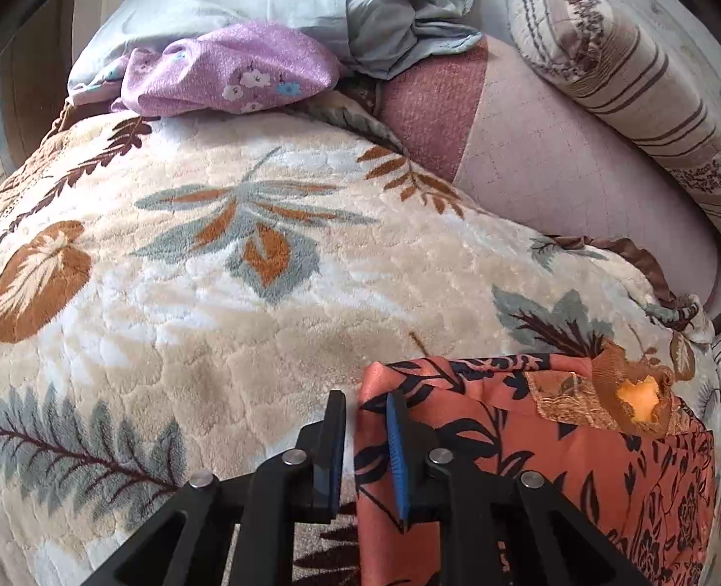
Locate the plush leaf-patterned blanket and estimate the distance from the camera (centimetres). Not visible? Then just say 'NOT_FOUND'.
207,288, 15.1 cm
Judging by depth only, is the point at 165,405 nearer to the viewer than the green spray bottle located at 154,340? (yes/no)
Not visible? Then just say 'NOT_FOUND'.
NOT_FOUND
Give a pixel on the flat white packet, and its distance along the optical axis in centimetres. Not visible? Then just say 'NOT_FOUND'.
NOT_FOUND
Find the distance between the point at 366,535 and the camera.
8.5 cm
i need the depth for the crumpled purple floral garment located at 231,77
Not visible? Then just say 'NOT_FOUND'.
18.9 cm
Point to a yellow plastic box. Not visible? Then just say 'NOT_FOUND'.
NOT_FOUND
